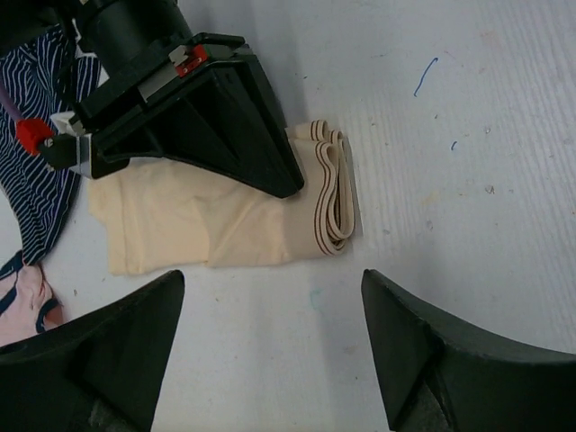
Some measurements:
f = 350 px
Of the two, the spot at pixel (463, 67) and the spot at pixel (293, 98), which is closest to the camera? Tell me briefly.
The spot at pixel (463, 67) sits closer.

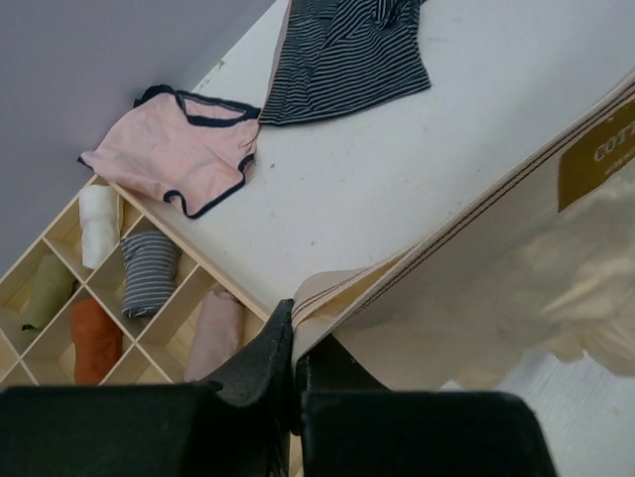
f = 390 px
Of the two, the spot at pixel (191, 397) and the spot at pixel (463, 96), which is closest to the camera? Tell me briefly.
The spot at pixel (191, 397) sits closer.

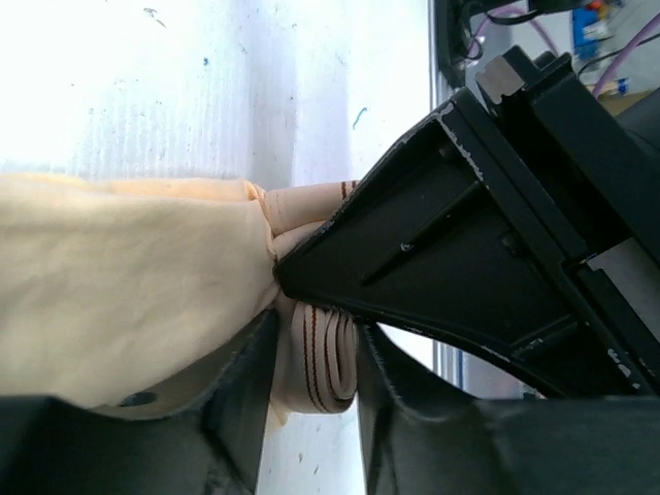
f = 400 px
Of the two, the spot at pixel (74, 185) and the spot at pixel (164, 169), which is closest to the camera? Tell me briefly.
The spot at pixel (74, 185) sits closer.

